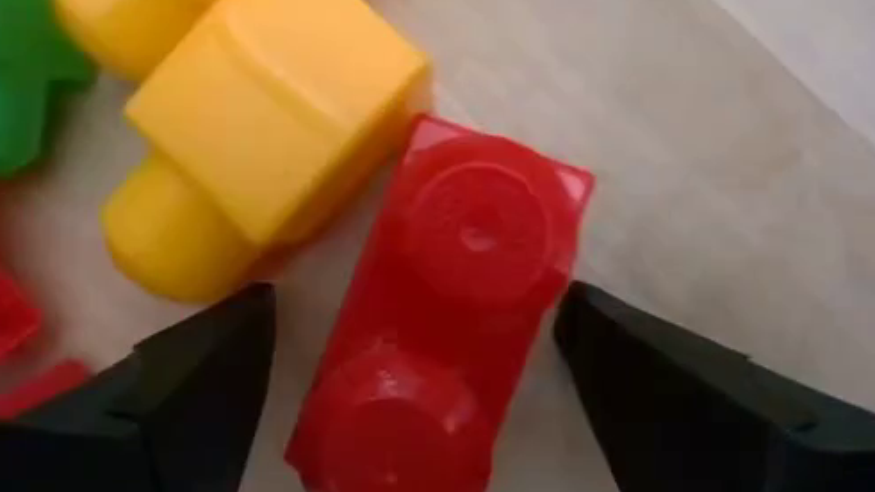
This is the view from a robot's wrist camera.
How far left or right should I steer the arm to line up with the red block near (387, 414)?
left: 0.8 cm
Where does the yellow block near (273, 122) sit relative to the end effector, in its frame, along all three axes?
left: 2.4 cm, up: 3.8 cm and back: 1.7 cm
